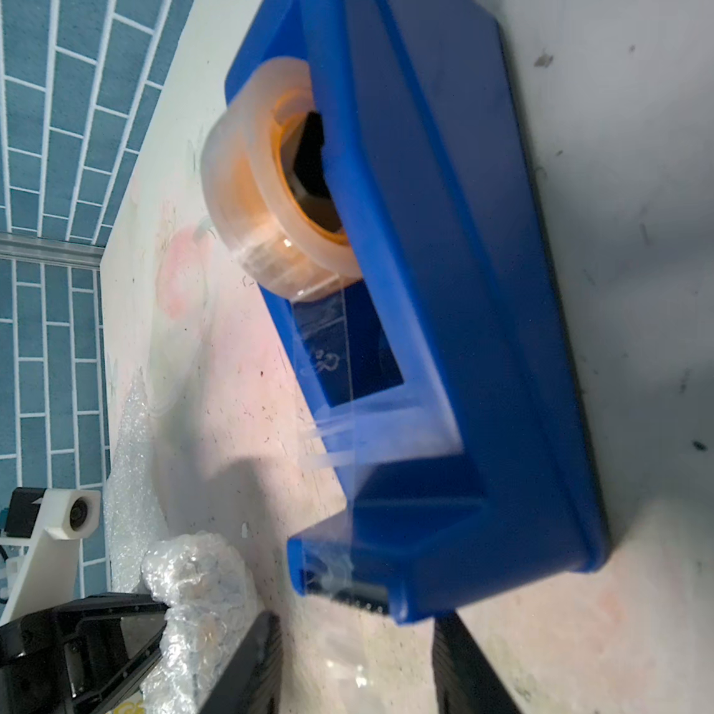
<question>Compute the lateral displacement of the bubble wrap at pixel (196, 572) from the center of the fingertips.
A. left 8.4 cm
B. right 8.4 cm</question>
<answer>A</answer>
<question>Project the fingertip-to-bubble wrap at pixel (196, 572) vector onto the approach axis: how long is it?
A. 10.5 cm
B. 6.6 cm</question>
<answer>A</answer>
